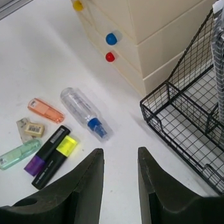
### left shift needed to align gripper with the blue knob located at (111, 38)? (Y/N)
Y.

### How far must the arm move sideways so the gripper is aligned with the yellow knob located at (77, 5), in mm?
84 mm left.

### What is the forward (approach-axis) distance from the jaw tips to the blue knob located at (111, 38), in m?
0.277 m.

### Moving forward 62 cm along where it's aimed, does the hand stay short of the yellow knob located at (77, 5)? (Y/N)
N.

